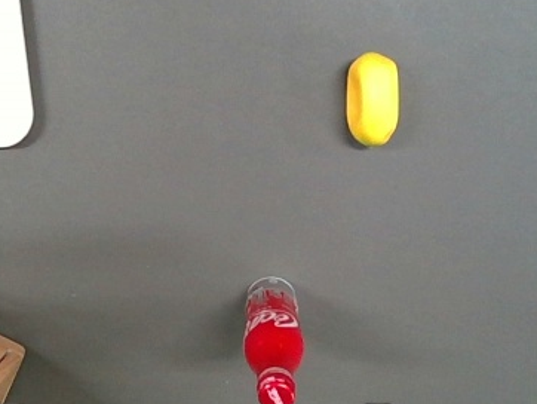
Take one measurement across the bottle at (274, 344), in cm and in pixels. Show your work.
Physical size: about 4.9 cm
Edge pixels: (244, 344), (303, 344)
Apparent size = 303 - 244 = 59 px
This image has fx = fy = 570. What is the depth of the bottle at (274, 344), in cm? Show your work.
Distance = focal length * physical size / apparent size = 570 * 4.9 / 59 = 47.3 cm
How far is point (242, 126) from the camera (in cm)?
55.6
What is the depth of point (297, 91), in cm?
54.5
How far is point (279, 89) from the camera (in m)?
0.545
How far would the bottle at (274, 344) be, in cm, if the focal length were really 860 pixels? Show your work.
Distance = focal length * physical size / apparent size = 860 * 4.9 / 59 = 71.4 cm
